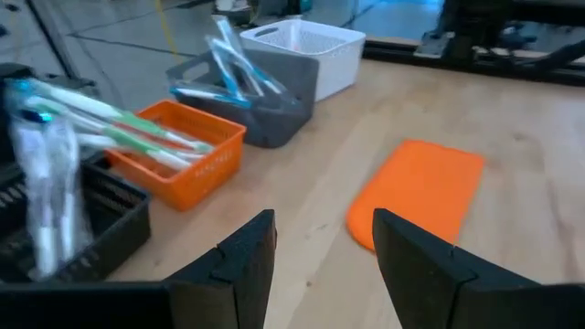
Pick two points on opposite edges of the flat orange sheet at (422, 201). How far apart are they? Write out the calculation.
Physical size ~ 10.6 cm
Edges: (363, 185), (466, 213)
Size in pixels = sqrt((466 - 363)**2 + (213 - 185)**2) = 107 px
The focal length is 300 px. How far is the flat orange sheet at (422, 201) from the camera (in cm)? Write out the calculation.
Depth = focal length * physical size / size in pixels = 300 * 10.6 / 107 = 29.7 cm
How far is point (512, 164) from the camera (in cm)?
35.4
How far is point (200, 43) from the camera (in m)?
3.536
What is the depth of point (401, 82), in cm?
55.1
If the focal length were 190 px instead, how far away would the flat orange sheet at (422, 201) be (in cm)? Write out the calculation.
Depth = focal length * physical size / size in pixels = 190 * 10.6 / 107 = 18.8 cm
